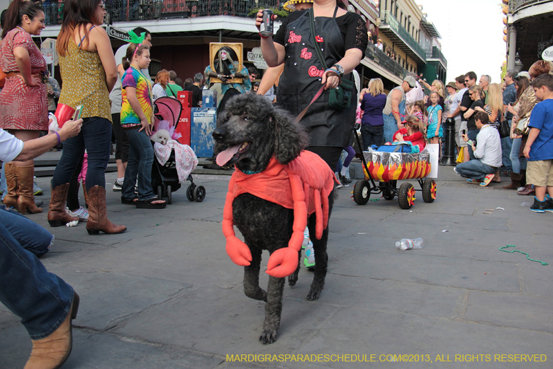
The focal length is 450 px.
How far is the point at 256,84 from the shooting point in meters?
12.1

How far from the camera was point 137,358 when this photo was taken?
6.86 feet

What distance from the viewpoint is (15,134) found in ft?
16.7

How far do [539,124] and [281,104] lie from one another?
421 cm

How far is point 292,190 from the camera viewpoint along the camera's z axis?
236cm

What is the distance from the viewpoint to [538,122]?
598 centimetres

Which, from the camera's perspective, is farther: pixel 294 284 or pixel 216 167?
pixel 216 167

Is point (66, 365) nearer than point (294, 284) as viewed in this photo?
Yes

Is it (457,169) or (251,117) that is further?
(457,169)

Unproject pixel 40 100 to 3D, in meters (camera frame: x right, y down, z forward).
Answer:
(-2.72, -0.97, 5.18)

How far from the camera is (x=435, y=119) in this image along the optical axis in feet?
37.1

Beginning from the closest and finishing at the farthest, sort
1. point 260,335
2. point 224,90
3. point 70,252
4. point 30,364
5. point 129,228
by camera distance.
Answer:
point 30,364 < point 260,335 < point 70,252 < point 129,228 < point 224,90

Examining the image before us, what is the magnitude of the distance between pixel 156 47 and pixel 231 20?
211 inches

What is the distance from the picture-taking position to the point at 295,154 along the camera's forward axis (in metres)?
2.27

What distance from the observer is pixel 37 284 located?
76.2 inches

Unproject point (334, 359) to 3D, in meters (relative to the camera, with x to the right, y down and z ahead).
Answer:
(0.27, 0.82, 2.11)

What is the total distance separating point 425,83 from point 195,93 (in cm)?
702

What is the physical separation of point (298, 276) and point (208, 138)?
8.83m

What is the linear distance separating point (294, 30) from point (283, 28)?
0.18 metres

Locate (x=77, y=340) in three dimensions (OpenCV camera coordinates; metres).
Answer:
(-1.00, 0.78, 2.26)

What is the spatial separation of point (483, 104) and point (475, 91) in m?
0.36

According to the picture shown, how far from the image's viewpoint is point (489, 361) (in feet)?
6.85

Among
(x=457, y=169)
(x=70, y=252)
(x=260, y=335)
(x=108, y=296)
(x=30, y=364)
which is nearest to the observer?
(x=30, y=364)
